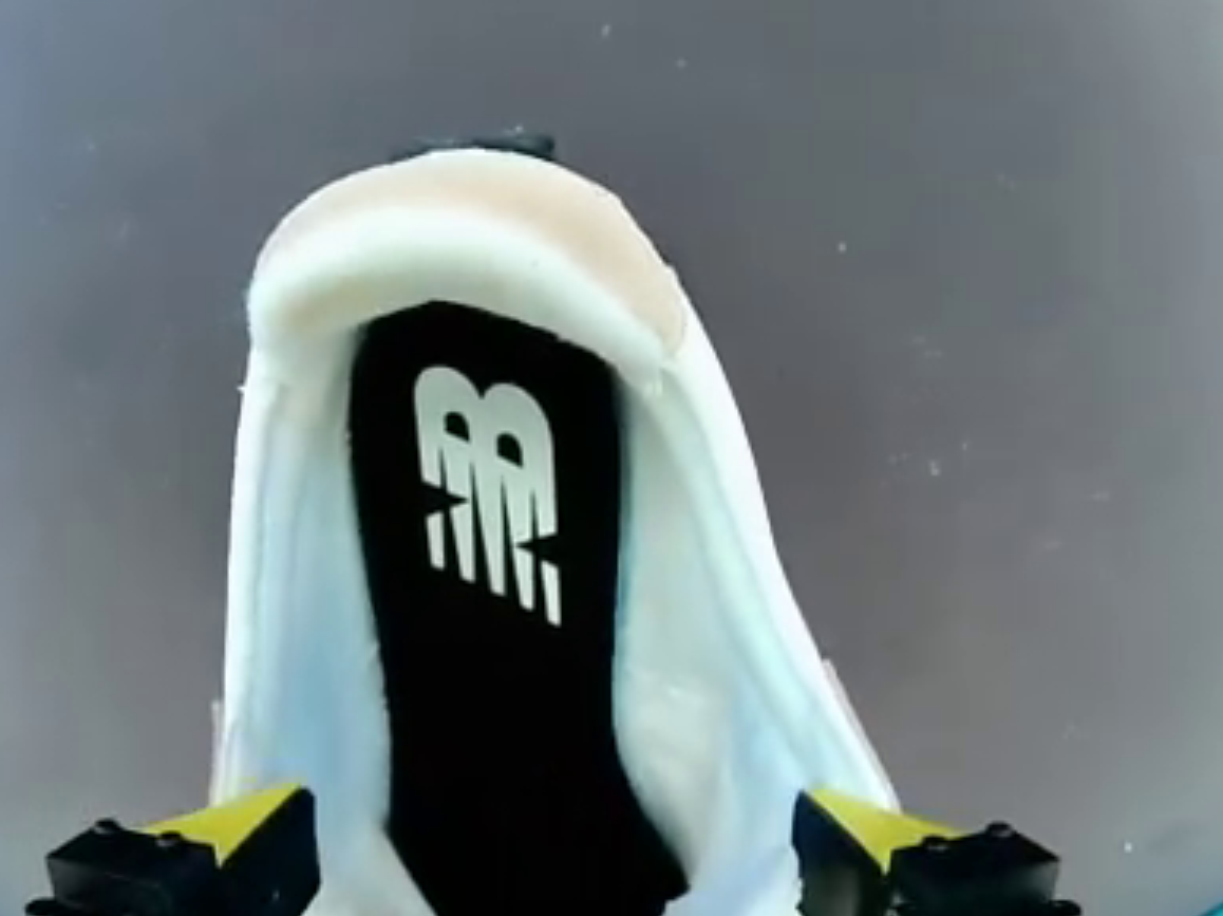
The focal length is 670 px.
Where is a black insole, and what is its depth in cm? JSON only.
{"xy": [486, 448], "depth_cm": 14.3}
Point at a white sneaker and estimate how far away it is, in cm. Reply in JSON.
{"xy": [521, 648], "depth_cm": 15.5}
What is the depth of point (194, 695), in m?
0.211
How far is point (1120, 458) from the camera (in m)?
0.172
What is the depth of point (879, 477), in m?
0.181
